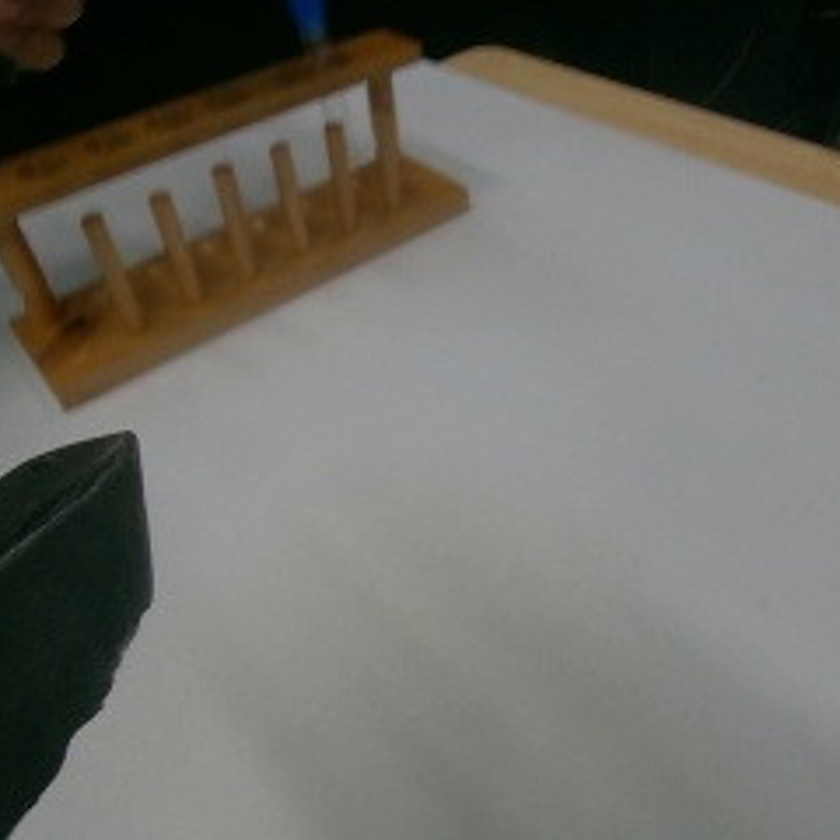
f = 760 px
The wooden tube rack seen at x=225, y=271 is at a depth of 382 mm.
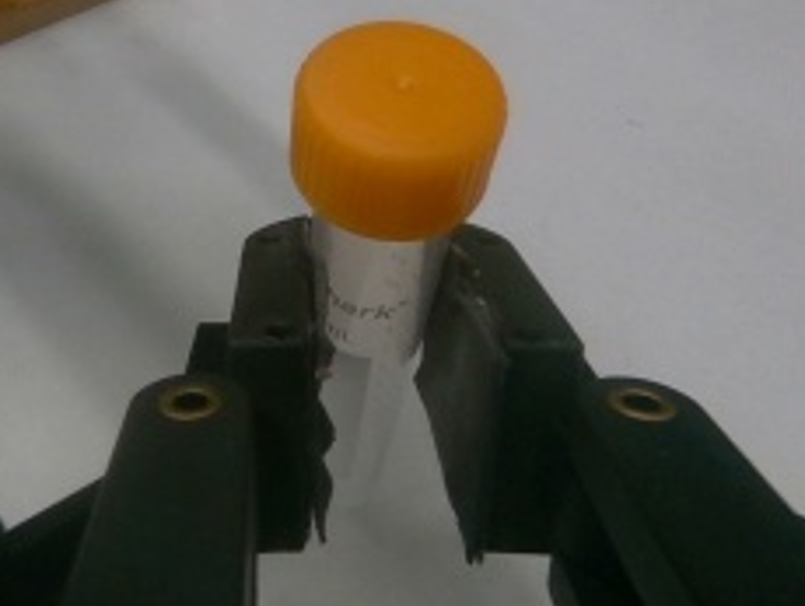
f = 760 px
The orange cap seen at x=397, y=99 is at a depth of 61 mm.
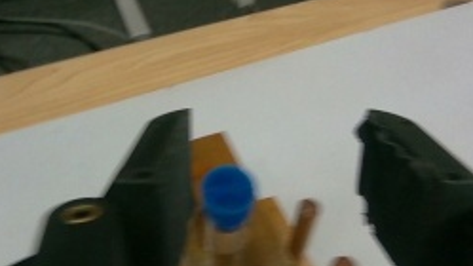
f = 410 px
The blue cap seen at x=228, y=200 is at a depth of 124 mm.
